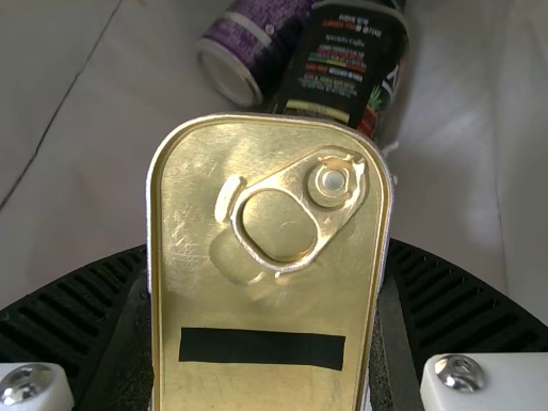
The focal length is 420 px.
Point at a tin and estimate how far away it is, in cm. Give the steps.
Location: (264, 404)
Edge pixels: (151, 296), (376, 296)
Apparent span = 376 - 151 = 225 px
Physical span ≈ 5.2 cm
Distance from the camera = focal length * physical span / apparent span = 420 * 5.2 / 225 = 9.7 cm
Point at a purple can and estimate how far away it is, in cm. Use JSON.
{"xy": [270, 25], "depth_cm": 25.9}
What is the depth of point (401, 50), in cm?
24.7
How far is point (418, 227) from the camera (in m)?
0.261
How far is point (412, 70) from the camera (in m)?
0.300
